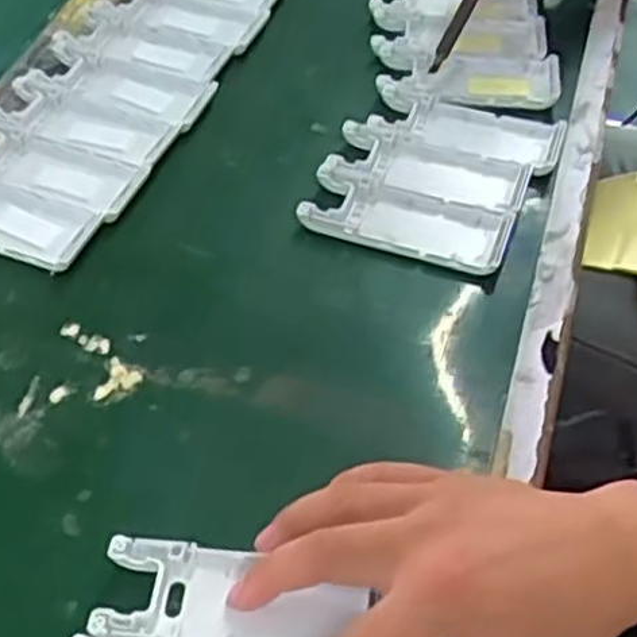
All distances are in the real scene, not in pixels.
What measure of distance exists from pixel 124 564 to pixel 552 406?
0.196 meters

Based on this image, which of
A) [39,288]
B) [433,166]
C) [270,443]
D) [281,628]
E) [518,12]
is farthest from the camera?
[518,12]

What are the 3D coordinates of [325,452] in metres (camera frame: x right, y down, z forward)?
(0.003, 0.058, 0.394)

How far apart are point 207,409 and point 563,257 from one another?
0.196m

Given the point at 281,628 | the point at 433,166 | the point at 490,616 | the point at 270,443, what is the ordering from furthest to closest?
the point at 433,166 → the point at 270,443 → the point at 281,628 → the point at 490,616

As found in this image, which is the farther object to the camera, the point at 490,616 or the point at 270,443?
the point at 270,443

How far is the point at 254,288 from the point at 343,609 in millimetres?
176

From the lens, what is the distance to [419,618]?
11.62 inches

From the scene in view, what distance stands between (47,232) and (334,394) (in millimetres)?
174

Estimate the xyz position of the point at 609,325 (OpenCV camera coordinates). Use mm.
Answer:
(202, 5, 630)

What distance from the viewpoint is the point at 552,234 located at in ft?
1.539

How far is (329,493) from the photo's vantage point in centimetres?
34.2

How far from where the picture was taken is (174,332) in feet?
1.429

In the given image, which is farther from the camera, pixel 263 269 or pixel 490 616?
pixel 263 269

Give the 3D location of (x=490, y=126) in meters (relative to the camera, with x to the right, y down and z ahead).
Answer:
(0.098, -0.110, 0.520)

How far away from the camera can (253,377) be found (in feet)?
1.375

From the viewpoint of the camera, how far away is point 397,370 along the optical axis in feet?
1.383

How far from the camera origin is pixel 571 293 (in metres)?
0.449

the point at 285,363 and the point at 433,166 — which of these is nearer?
the point at 285,363

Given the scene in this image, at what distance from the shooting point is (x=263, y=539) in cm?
35.2

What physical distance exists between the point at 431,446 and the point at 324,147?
19.8cm

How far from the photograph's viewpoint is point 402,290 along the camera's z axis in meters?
0.455

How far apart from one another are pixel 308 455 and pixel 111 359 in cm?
10.4
